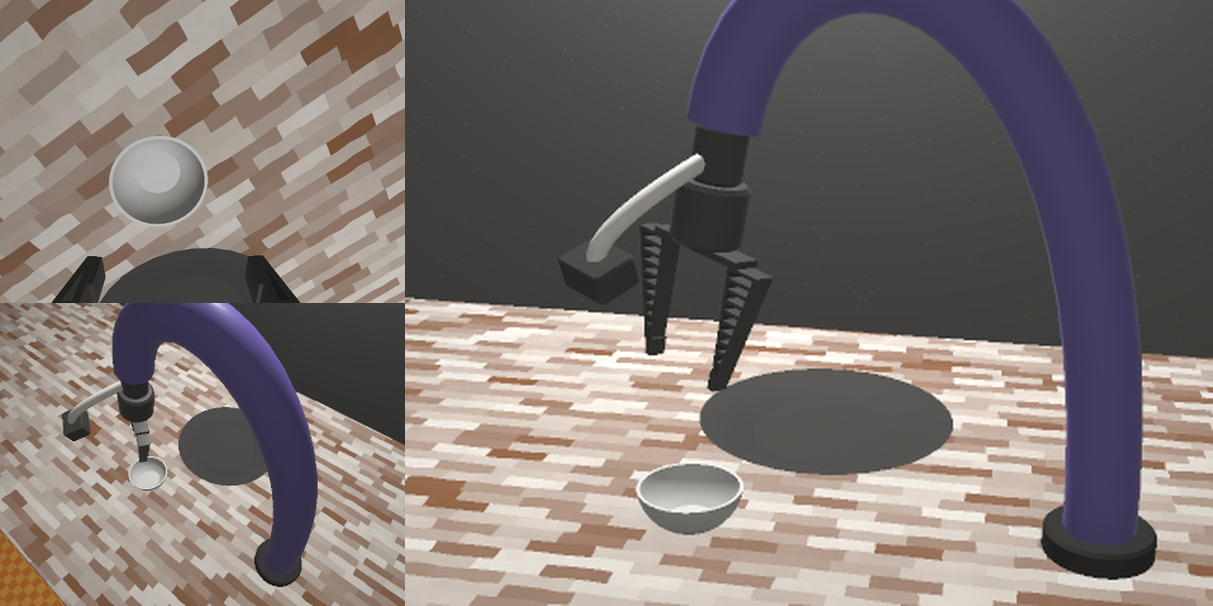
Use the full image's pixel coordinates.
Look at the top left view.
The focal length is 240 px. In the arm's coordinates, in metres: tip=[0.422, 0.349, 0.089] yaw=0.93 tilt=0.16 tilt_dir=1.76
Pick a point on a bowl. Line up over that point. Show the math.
Bowl: pixel (158, 181)
Going straight down, the gripper lands at: (160, 171)
Error right in the image ≈ -0.002 m
Error up in the image ≈ -0.010 m
Image right, in the arm's axes = (cos(yaw), sin(yaw)) = (cos(0.93), sin(0.93)) = (0.598, 0.802)
Image up, in the arm's axes = (-sin(yaw), cos(yaw)) = (-0.802, 0.598)
Move = error right × image right + error up × image up = -0.002 × (0.598, 0.802) + (-0.010) × (-0.802, 0.598) = (0.007, -0.008) m
New position = tip + move = (0.422, 0.349) + (0.007, -0.008) = (0.429, 0.341) m
Length of the move = √(0.007² + (-0.008)²) = 0.011 m
Lined up before the move (within 0.02 m)? 0.011 < 0.02, so yes
